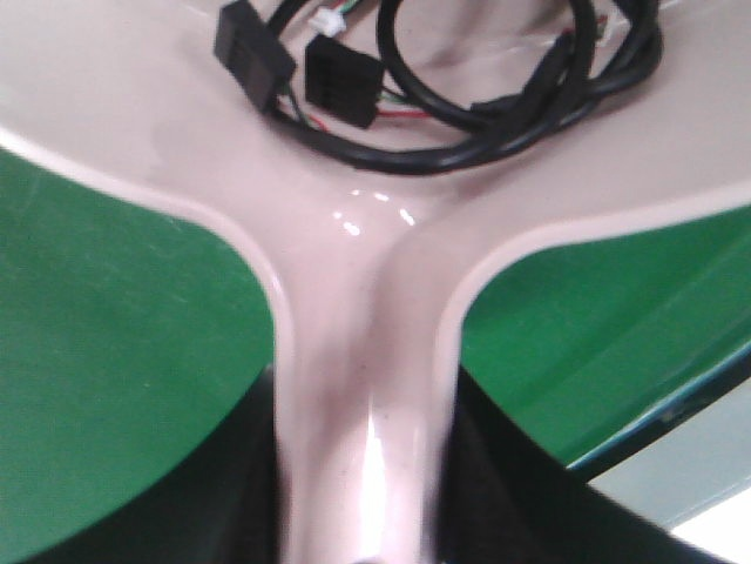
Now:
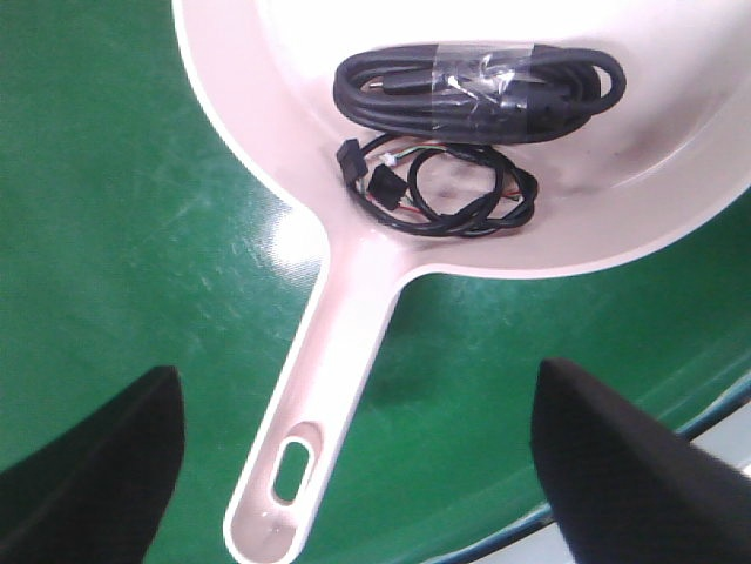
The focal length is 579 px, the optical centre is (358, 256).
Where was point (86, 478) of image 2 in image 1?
on the gripper
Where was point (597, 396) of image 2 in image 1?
on the gripper
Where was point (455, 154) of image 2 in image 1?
out of view
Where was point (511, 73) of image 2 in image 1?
out of view
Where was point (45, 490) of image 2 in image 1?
on the gripper
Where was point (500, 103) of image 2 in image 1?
out of view
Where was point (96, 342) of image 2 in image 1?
[27, 379]
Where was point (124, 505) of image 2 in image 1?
on the gripper
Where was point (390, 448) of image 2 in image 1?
hidden
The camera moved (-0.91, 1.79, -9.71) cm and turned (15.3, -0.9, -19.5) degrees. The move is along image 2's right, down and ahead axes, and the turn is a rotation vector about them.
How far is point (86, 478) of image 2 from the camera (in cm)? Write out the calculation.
Same point in image 1: it moves with the camera, so can't triangulate
Depth ≈ 7.5 cm
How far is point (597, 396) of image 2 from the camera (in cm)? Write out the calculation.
Same point in image 1: it moves with the camera, so can't triangulate
Depth ≈ 9.9 cm
